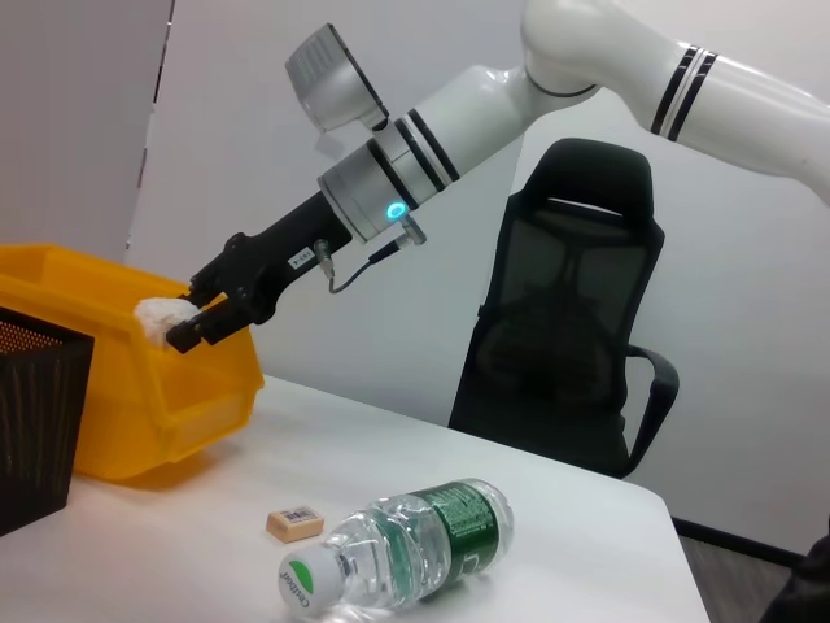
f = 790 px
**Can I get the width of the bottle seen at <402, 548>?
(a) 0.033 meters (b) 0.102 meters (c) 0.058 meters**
(c)

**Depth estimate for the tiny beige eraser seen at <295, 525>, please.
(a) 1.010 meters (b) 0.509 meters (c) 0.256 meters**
(b)

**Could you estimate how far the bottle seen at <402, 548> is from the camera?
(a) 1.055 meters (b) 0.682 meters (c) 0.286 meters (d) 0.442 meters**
(d)

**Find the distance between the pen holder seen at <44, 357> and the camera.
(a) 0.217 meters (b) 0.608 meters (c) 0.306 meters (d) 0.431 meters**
(d)

